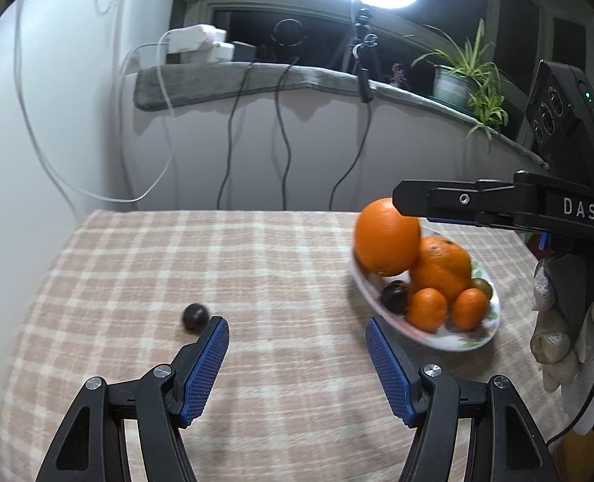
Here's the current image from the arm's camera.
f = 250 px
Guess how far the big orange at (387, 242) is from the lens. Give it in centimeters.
roughly 19.9 centimeters
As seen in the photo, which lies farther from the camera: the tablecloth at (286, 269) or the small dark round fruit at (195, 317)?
the tablecloth
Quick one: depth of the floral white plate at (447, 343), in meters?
roughly 0.168 meters
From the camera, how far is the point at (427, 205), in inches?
roughly 4.4 inches
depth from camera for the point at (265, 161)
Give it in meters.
roughly 0.480 meters
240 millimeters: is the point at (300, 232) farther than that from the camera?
yes
